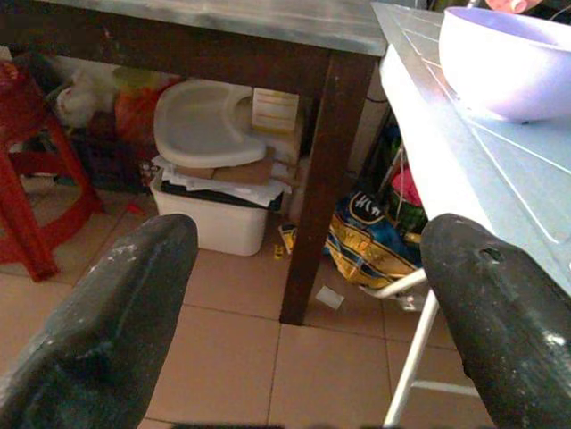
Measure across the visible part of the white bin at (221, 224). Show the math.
Actual size ≈ 30.3 cm
Edge pixels: (155, 200), (262, 239)
Size in pixels = √((262 − 155)² + (239 − 200)²) = 114 px
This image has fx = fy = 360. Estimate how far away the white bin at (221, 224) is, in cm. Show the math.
Distance = focal length × actual size ÷ size in pixels = 360 × 30.3 ÷ 114 = 95.7 cm
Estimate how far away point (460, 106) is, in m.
0.309
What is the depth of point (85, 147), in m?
1.109
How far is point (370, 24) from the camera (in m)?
0.507
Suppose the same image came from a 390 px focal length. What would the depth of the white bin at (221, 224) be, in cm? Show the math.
Distance = focal length × actual size ÷ size in pixels = 390 × 30.3 ÷ 114 = 103.7 cm
